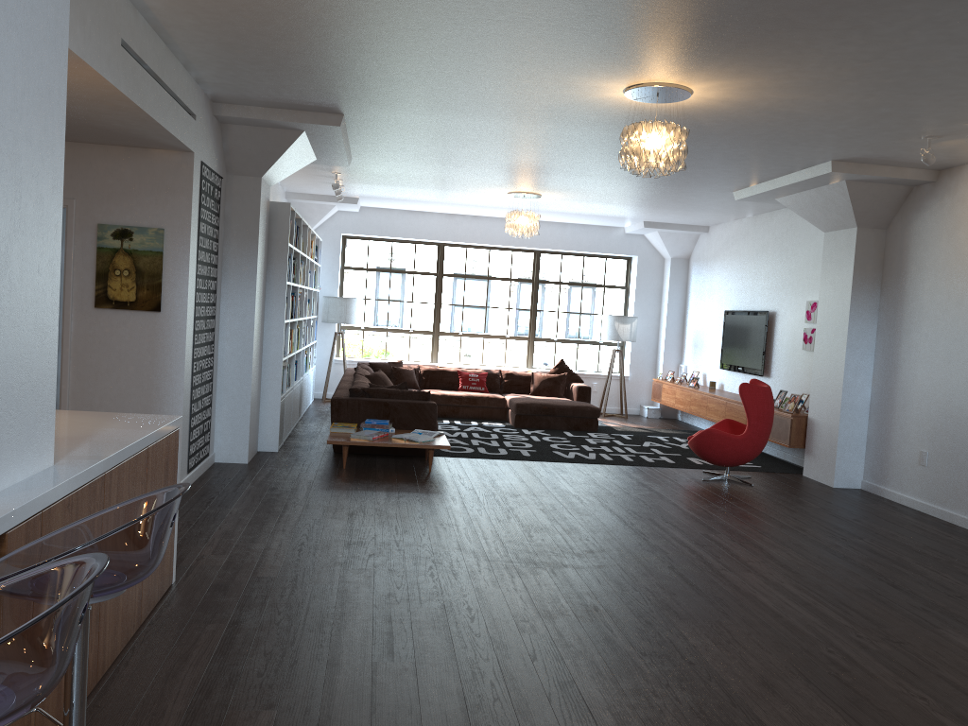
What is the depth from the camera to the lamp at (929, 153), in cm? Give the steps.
Opposite edges: (925, 137), (929, 167)
Physical span parallel to the image plane ≈ 22.2 cm
Span in pixels = √((929 - 925)² + (167 - 137)²) = 30 px
Focal length ≈ 840 px
Distance from the camera = focal length × physical span / span in pixels = 840 × 22.2 / 30 = 621.6 cm
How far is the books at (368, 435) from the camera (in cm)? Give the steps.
Opposite edges: (350, 434), (389, 437)
Physical span parallel to the image plane ≈ 36.2 cm
Span in pixels = √((389 - 350)² + (437 - 434)²) = 39 px
Distance from the camera = focal length × physical span / span in pixels = 840 × 36.2 / 39 = 779.7 cm
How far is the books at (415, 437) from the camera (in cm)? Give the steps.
Opposite edges: (394, 434), (435, 438)
Physical span parallel to the image plane ≈ 38.0 cm
Span in pixels = √((435 - 394)² + (438 - 434)²) = 41 px
Distance from the camera = focal length × physical span / span in pixels = 840 × 38.0 / 41 = 778.5 cm
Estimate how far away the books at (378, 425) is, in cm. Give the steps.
Opposite edges: (361, 425), (393, 426)
Physical span parallel to the image plane ≈ 30.8 cm
Span in pixels = √((393 - 361)² + (426 - 425)²) = 32 px
Distance from the camera = focal length × physical span / span in pixels = 840 × 30.8 / 32 = 808.5 cm
